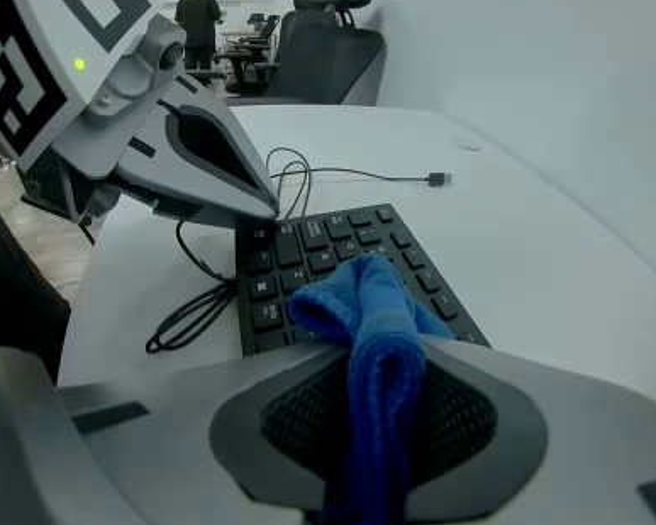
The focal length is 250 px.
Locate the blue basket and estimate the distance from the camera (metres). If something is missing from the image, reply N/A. N/A
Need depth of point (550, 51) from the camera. It's 0.229 metres away.
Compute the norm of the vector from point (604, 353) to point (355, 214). I get 0.242 metres.
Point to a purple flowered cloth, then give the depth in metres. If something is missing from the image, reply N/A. N/A
